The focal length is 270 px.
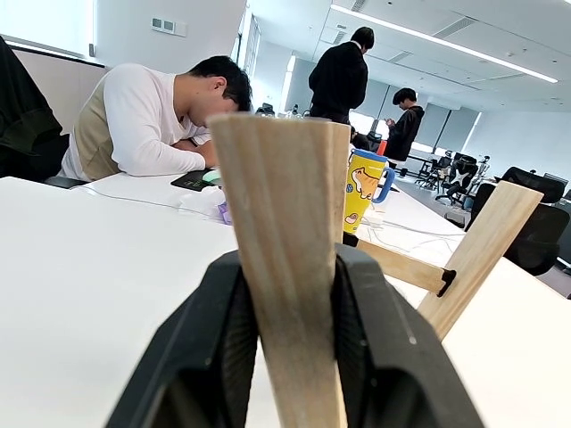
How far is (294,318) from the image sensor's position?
2.92 inches

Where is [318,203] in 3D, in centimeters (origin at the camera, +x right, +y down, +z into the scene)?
(0.6, -0.7, 6.4)

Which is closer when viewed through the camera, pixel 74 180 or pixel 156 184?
pixel 156 184

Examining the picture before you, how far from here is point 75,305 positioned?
11.04 inches

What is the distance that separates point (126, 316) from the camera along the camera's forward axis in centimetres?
28.3

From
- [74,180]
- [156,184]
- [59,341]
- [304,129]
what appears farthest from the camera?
[74,180]

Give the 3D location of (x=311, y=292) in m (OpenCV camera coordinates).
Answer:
(0.006, 0.016, 0.071)

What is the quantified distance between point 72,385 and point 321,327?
244mm

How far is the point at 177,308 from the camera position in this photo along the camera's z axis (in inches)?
2.48

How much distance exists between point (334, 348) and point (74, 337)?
0.915ft

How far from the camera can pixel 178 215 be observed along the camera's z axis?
0.529 metres

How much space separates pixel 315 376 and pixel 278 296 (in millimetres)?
29

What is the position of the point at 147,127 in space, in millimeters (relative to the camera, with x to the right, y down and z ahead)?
(-387, -284, 731)

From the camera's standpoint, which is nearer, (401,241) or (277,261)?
(277,261)

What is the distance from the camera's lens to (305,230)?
0.217 feet

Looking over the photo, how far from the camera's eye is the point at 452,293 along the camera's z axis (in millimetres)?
255

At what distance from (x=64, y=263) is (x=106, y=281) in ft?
0.208

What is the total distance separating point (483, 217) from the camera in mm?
254

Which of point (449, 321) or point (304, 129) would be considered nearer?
point (304, 129)

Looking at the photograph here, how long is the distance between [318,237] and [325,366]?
0.132 feet

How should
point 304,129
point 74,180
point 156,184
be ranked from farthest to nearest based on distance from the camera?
point 74,180, point 156,184, point 304,129

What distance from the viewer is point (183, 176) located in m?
0.767
